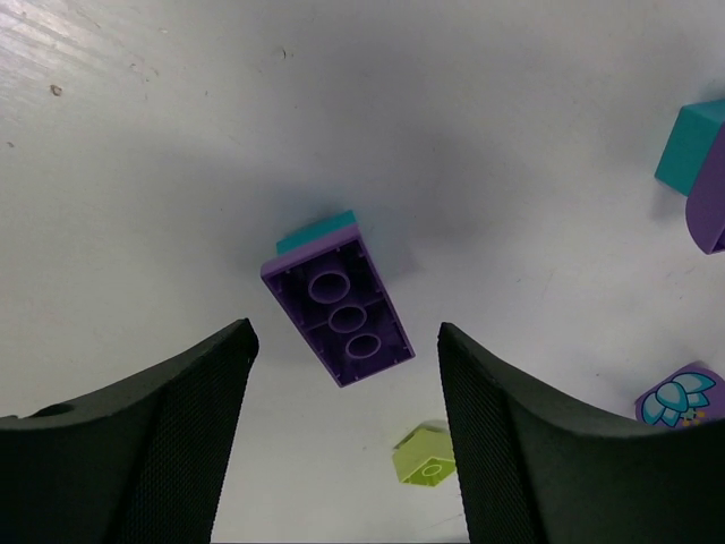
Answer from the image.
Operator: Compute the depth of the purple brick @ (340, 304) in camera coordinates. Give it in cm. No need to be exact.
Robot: about 15 centimeters
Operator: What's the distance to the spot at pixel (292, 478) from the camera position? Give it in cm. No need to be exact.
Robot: about 29 centimeters
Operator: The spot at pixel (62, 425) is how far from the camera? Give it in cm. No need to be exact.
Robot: about 6 centimeters
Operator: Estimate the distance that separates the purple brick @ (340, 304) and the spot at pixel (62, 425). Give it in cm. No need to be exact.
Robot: about 9 centimeters
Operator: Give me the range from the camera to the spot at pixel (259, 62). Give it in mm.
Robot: about 129 millimeters
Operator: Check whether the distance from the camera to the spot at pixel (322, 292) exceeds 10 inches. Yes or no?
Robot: no
